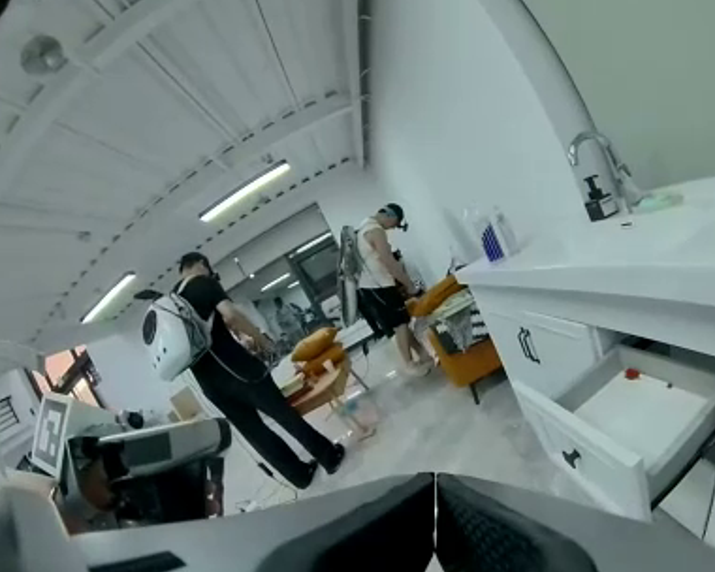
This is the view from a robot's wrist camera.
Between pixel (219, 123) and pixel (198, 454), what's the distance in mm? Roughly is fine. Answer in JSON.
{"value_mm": 3103}

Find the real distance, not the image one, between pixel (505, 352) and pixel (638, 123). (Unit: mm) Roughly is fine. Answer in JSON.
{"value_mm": 964}

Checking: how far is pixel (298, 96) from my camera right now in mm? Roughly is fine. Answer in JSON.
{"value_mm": 2736}

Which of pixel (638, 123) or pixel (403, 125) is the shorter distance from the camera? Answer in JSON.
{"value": "pixel (638, 123)"}

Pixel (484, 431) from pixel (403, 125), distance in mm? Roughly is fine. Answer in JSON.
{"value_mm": 2362}

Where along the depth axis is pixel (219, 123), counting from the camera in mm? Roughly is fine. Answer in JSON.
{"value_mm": 2539}

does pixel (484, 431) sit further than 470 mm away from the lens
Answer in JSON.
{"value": true}

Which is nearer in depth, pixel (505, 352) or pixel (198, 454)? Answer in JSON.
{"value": "pixel (198, 454)"}

